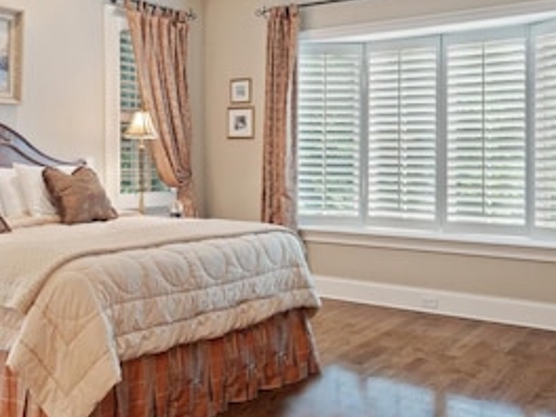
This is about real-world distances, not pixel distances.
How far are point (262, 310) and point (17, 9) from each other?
281 cm

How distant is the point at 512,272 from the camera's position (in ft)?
17.7

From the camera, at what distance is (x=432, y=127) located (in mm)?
5802

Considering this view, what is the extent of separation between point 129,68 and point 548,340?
12.2 feet

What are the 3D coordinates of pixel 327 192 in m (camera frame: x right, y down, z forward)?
(0.41, -0.15, 6.27)

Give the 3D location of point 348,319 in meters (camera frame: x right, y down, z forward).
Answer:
(0.50, 0.82, 5.43)

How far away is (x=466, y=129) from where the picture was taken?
5.65 metres

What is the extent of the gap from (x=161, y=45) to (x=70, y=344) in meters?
3.73

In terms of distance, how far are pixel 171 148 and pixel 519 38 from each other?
2.86 meters

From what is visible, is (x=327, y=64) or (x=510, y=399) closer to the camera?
(x=510, y=399)

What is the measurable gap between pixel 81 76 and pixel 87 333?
3.08m

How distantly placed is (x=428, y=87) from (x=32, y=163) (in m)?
3.17

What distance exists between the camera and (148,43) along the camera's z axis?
227 inches

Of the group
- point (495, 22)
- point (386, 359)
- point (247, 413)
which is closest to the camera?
point (247, 413)

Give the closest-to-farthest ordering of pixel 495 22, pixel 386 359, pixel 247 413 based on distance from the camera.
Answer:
pixel 247 413 → pixel 386 359 → pixel 495 22

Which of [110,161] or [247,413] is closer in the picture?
[247,413]

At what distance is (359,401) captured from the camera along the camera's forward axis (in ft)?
12.1

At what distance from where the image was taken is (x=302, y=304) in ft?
13.1

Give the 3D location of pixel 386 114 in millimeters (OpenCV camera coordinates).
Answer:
(887, -798, 5999)

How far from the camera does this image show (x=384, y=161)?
6.03 m

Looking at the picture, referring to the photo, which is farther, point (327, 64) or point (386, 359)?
point (327, 64)

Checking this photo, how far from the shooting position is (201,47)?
6.55 m

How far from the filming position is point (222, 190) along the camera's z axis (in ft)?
21.7
